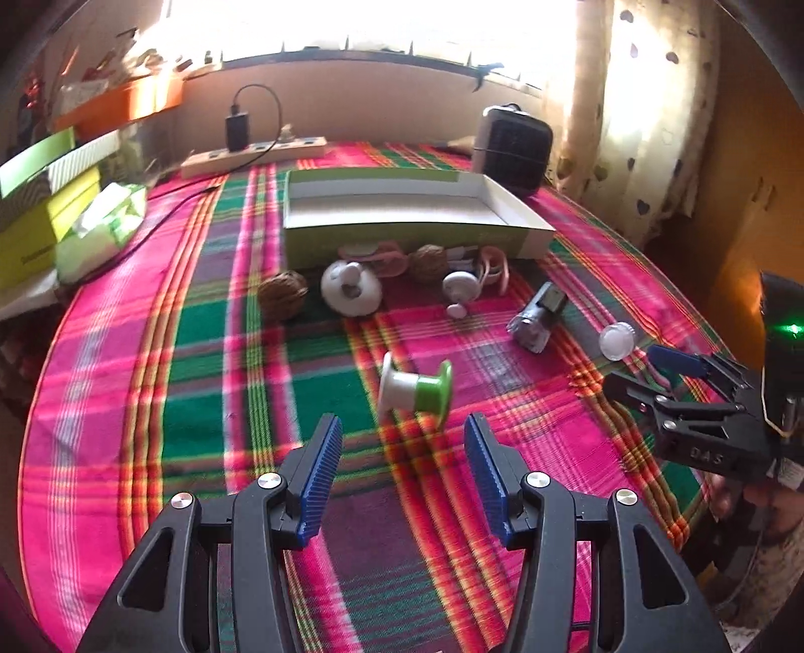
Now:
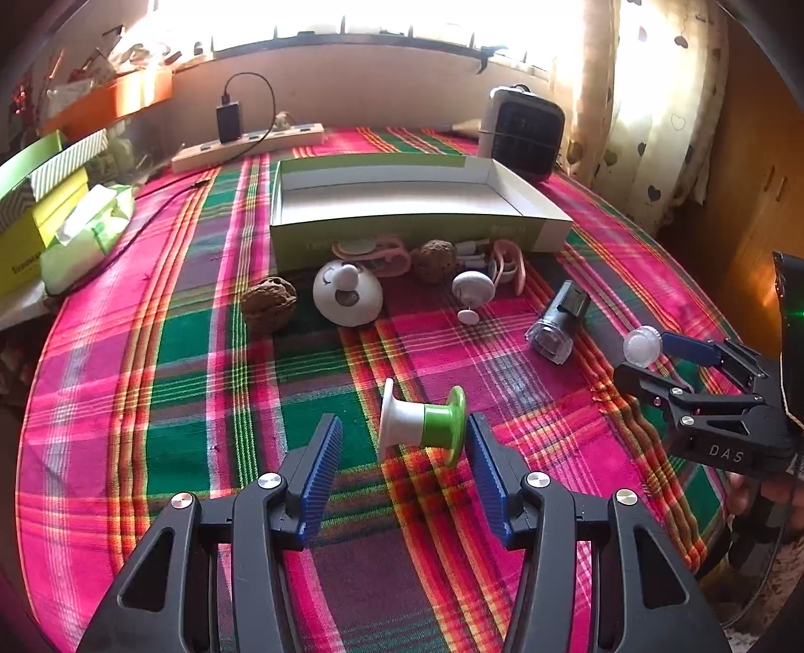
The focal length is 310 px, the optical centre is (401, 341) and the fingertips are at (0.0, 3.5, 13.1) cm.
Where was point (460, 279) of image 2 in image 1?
[450, 278]
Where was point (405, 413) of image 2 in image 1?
[401, 382]
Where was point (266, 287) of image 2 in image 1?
[281, 279]
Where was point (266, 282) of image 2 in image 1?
[281, 275]
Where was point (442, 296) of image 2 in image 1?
[434, 294]
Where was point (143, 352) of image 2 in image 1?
[162, 335]
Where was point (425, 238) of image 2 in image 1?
[420, 243]
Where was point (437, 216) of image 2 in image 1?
[432, 224]
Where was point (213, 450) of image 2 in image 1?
[228, 418]
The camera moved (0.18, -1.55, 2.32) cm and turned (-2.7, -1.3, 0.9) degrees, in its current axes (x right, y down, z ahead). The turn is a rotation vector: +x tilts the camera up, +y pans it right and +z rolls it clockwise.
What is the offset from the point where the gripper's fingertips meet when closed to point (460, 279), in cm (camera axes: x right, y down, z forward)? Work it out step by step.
Same point in image 1: (450, 278)
Lens distortion: small
With the camera's turn undone = (450, 278) rotated by (2.7, 1.3, -0.9) degrees = (457, 262)
Parallax in y = 262 - 279 = -17 px
Pixels from centre = 262 - 341 = -79 px
Depth = (focal length * move down - pixels from centre * move ahead) / parallax = (310 * (-1.55) - (-79) * 2.32) / (-17) = (-480.5 - (-183.28)) / (-17) = -297.22 / (-17) = 17.5 cm
Right of the camera = (x - centre x) * depth / focal length = (460 - 401) * 17.5 / 310 = 3.3 cm
Down from the camera = (y - centre y) * depth / focal length = (279 - 341) * 17.5 / 310 = -3.5 cm
Offset = (right, down, depth) - fingertips = (3.3, -3.5, 17.5) - (0.0, 3.5, 13.1) = (3.3, -7.0, 4.4) cm
Between the fingers? no
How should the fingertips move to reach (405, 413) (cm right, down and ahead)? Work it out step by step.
Same point in image 1: (401, 382)
Lens distortion: small
With the camera's turn undone = (401, 382) rotated by (2.7, 1.3, -0.9) degrees = (409, 367)
Parallax in y = 367 - 413 = -46 px
Pixels from centre = 367 - 341 = 26 px
Depth = (focal length * move down - pixels from centre * move ahead) / parallax = (310 * (-1.55) - 26 * 2.32) / (-46) = (-480.5 - 60.32) / (-46) = -540.82 / (-46) = 11.8 cm
Right of the camera = (x - centre x) * depth / focal length = (405 - 401) * 11.8 / 310 = 0.2 cm
Down from the camera = (y - centre y) * depth / focal length = (413 - 341) * 11.8 / 310 = 2.7 cm
Offset = (right, down, depth) - fingertips = (0.2, 2.7, 11.8) - (0.0, 3.5, 13.1) = (0.2, -0.8, -1.3) cm
Between the fingers? maybe
